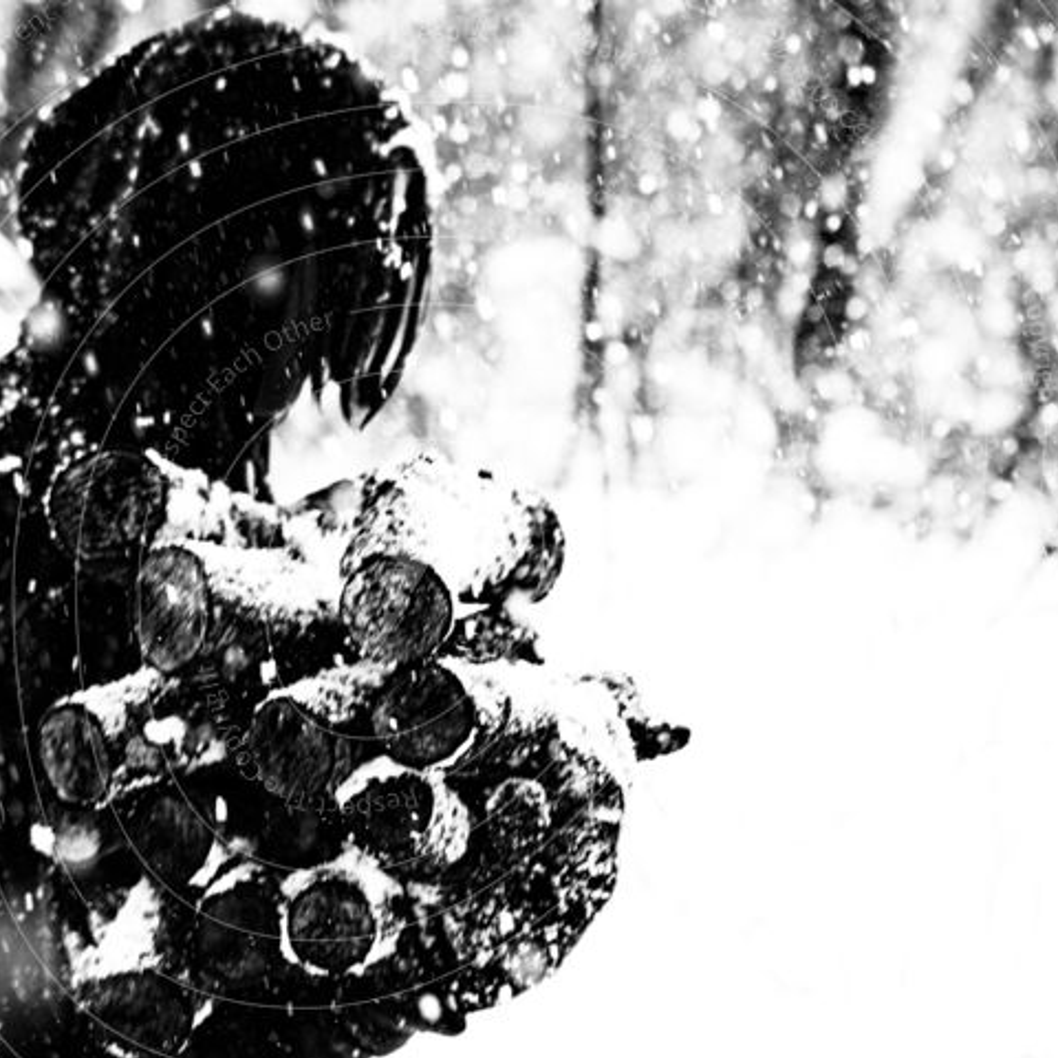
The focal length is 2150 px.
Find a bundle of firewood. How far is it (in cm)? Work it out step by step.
Location: (322, 750)
Edge pixels: (49, 851), (627, 679)
Span in pixels = sqrt((627 - 49)^2 + (851 - 679)^2) = 603 px
Physical span ≈ 37.5 cm
Distance from the camera = focal length * physical span / span in pixels = 2150 * 37.5 / 603 = 133.7 cm
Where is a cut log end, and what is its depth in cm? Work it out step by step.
Location: (173, 609)
Edge pixels: (173, 671), (175, 547)
Span in pixels = sqrt((175 - 173)^2 + (671 - 547)^2) = 124 px
Physical span ≈ 7.6 cm
Distance from the camera = focal length * physical span / span in pixels = 2150 * 7.6 / 124 = 131.8 cm
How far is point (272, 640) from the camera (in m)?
1.334
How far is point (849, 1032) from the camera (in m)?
1.649
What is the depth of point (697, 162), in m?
1.726
